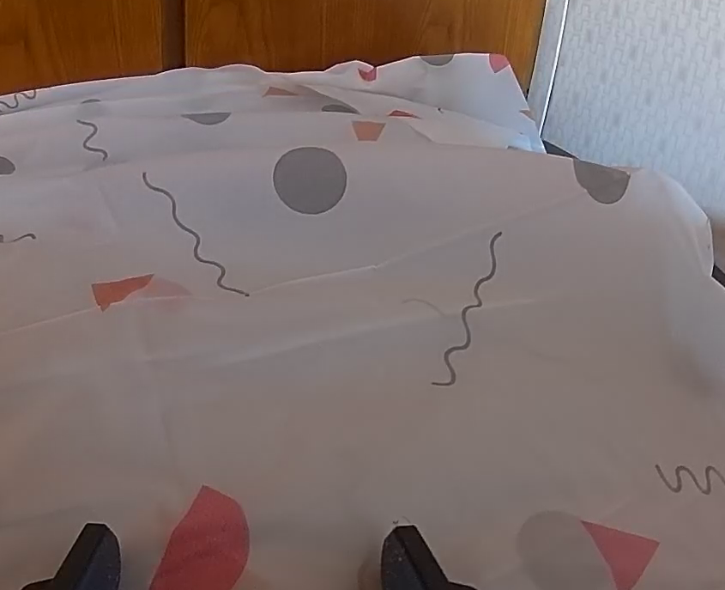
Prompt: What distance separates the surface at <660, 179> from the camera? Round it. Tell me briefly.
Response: Close to 0.23 meters.

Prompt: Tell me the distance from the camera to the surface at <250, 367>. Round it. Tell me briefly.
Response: Depth: 0.16 meters.

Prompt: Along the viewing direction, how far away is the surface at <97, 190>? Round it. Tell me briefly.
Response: Estimated at 0.22 meters.

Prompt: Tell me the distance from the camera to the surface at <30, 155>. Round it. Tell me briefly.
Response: Somewhere near 0.26 meters.

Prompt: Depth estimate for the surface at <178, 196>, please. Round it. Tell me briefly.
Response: Close to 0.22 meters.

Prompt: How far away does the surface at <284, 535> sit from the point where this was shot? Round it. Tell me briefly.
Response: 0.11 meters or so.

